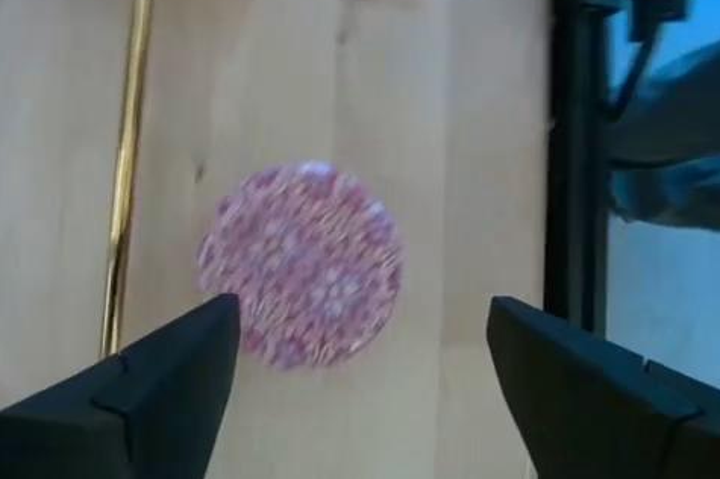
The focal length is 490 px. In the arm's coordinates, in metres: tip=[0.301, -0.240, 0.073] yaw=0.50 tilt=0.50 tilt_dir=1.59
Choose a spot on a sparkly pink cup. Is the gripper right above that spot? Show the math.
Sparkly pink cup: pixel (300, 262)
Going straight down, the gripper lands at: (322, 306)
Gap right in the image ≈ -0.007 m
Gap up in the image ≈ 0.013 m
Image right, in the arm's axes = (cos(yaw), sin(yaw)) = (cos(0.50), sin(0.50)) = (0.878, 0.479)
Image up, in the arm's axes = (-sin(yaw), cos(yaw)) = (-0.479, 0.878)
Move = gap right · image right + gap up · image up = -0.007 · (0.878, 0.479) + 0.013 · (-0.479, 0.878) = (-0.012, 0.008) m
Target = tip + move = (0.301, -0.240) + (-0.012, 0.008) = (0.289, -0.232) m
Distance to move = √((-0.012)² + 0.008²) = 0.014 m
Lined up (within 0.02 m)? 0.014 < 0.02, so yes
